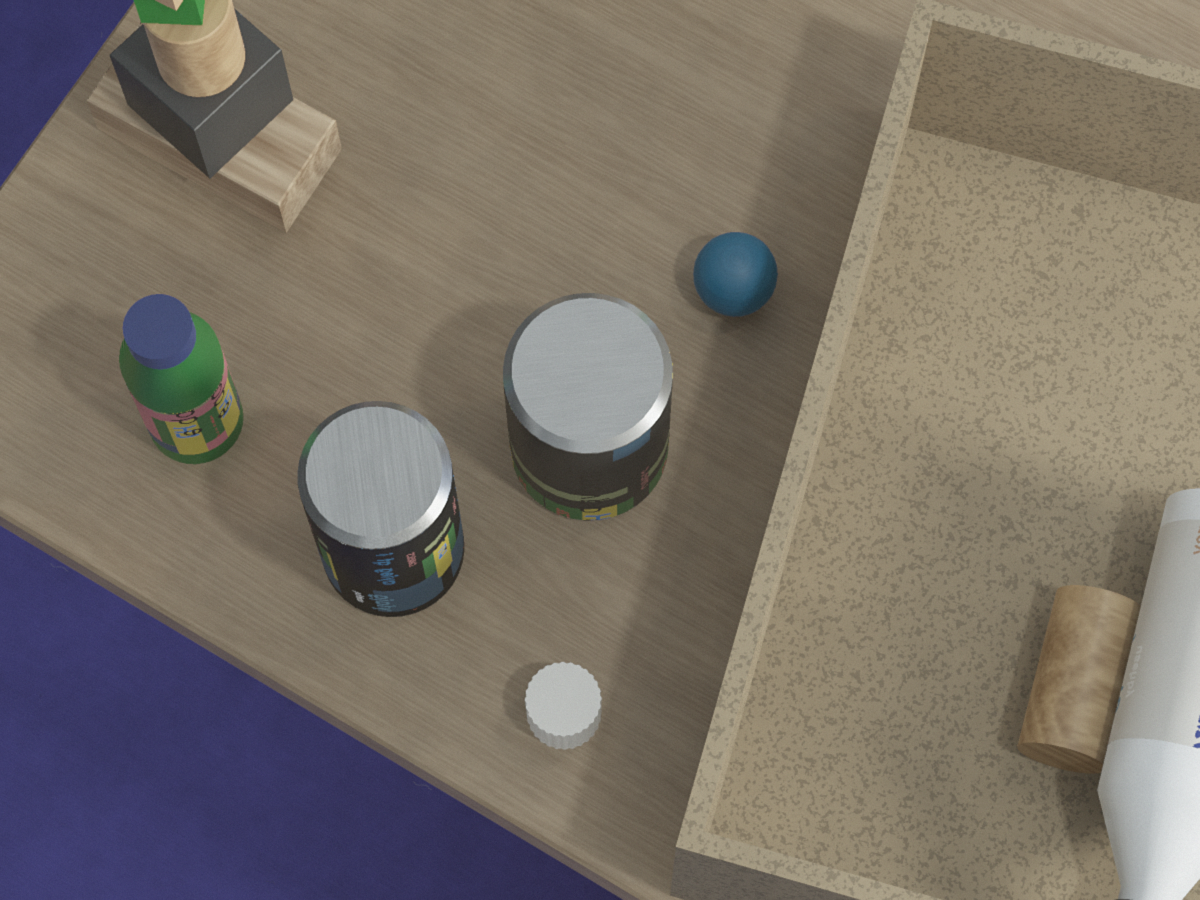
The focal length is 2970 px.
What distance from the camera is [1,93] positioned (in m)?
2.30

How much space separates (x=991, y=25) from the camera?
1.33 meters

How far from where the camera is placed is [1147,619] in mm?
1312

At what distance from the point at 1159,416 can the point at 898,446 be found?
0.406 feet

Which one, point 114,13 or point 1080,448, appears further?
point 114,13

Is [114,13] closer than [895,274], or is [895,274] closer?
[895,274]

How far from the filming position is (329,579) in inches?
53.68

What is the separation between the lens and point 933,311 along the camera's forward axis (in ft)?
4.63

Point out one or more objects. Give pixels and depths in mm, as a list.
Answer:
- ball (735, 274): 1380 mm

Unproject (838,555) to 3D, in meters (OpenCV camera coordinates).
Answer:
(0.110, 0.049, 1.375)

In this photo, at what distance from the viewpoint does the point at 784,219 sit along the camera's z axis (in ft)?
4.69

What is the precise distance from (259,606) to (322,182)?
0.21 m

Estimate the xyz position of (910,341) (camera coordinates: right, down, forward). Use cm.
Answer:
(14.7, -5.1, 140.8)

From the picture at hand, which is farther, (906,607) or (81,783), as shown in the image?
(81,783)

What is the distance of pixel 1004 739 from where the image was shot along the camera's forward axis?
134.8 centimetres

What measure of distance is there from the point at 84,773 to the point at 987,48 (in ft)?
3.43

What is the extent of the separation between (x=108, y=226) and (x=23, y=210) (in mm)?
42

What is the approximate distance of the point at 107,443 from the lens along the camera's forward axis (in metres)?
1.40
